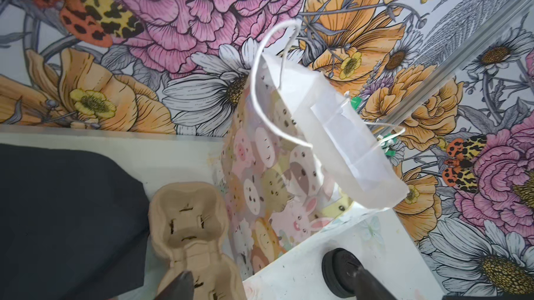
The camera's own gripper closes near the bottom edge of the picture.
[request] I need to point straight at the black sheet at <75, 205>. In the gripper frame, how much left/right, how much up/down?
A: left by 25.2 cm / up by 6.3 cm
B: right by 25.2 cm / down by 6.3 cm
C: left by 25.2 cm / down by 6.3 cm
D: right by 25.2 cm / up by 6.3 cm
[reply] C
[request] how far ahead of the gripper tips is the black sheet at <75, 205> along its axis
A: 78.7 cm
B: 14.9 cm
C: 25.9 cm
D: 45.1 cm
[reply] B
